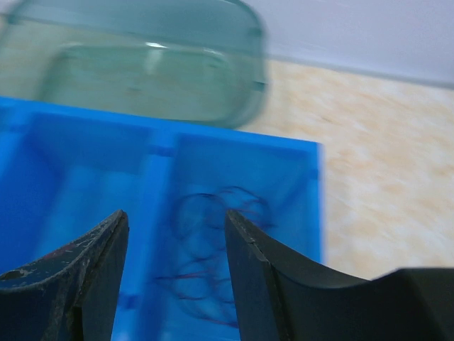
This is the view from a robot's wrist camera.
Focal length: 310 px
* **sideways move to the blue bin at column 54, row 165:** left 156 millimetres
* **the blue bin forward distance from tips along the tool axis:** 169 millimetres
